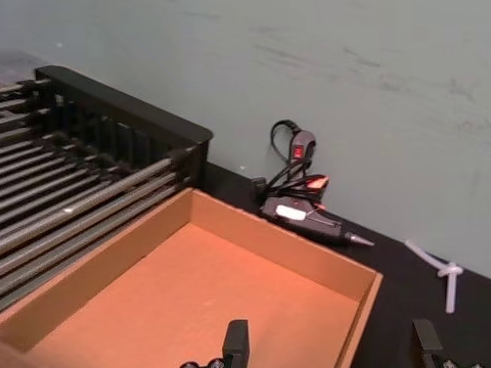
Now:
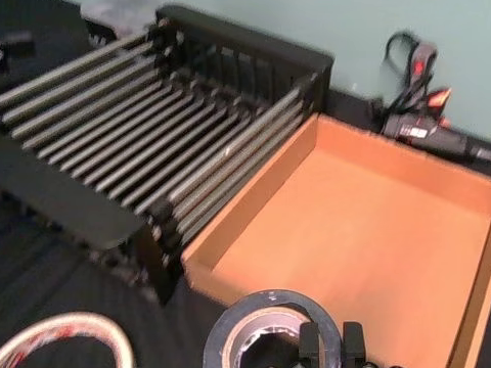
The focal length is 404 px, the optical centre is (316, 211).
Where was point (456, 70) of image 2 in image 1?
[334, 159]
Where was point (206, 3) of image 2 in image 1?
[100, 75]
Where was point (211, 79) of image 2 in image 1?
[89, 145]
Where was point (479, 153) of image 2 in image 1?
[352, 238]
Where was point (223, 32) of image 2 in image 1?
[103, 98]
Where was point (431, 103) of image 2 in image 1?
[308, 187]
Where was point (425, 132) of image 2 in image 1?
[301, 214]
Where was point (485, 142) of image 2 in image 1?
[359, 228]
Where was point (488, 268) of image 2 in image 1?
[346, 350]
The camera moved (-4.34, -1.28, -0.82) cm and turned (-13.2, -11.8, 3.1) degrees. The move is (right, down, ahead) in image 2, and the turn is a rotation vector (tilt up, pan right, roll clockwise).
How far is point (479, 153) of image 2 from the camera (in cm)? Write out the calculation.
Same point in image 1: (352, 238)
Lens distortion: small
With the camera's turn undone = (352, 238) rotated by (13.2, 11.8, -3.1) degrees = (439, 139)
Parallax in x = 439 - 479 = -40 px
Pixels from centre = 439 - 316 = 123 px
Depth = (focal length · move right - pixels from centre · move ahead) / parallax = (404 · (-4.34) - 123 · (-0.82)) / (-40) = (-1753.36 - (-100.86)) / (-40) = -1652.5 / (-40) = 41.3 cm
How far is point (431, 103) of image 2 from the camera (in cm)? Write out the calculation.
Same point in image 1: (308, 187)
Lens distortion: small
With the camera's turn undone = (308, 187) rotated by (13.2, 11.8, -3.1) degrees = (390, 87)
Parallax in x = 390 - 431 = -41 px
Pixels from centre = 390 - 316 = 74 px
Depth = (focal length · move right - pixels from centre · move ahead) / parallax = (404 · (-4.34) - 74 · (-0.82)) / (-41) = (-1753.36 - (-60.68)) / (-41) = -1692.68 / (-41) = 41.3 cm
